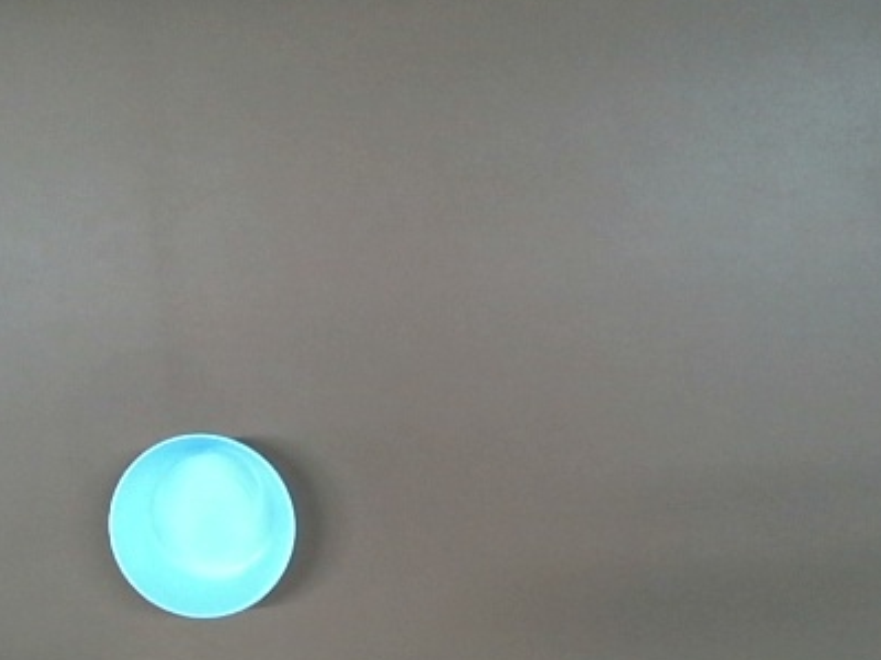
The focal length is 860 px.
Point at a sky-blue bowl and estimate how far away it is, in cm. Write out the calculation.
Location: (204, 508)
Edges: (109, 526), (294, 526)
Size in pixels = 294 - 109 = 185 px
True size: about 12.3 cm
Depth = focal length * true size / size in pixels = 860 * 12.3 / 185 = 57.2 cm
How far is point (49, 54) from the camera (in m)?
0.563
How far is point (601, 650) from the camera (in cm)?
58.2
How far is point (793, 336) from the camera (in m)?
0.557
